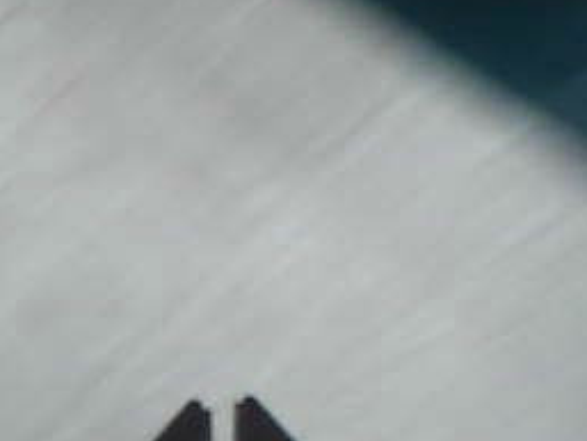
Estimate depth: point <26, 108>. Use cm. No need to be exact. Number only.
39
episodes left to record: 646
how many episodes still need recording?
There are 646 episodes left to record.
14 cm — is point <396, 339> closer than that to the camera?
no
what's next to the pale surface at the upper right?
A dark bluish area lies next to the pale surface at the upper right.
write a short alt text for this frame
A blurry wrist-camera view of a pale, streaked surface with dark gripper tips at the bottom and a dark corner at the top right.
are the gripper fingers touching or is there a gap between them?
slight gap between them
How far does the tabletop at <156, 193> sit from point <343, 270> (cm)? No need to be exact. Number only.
7
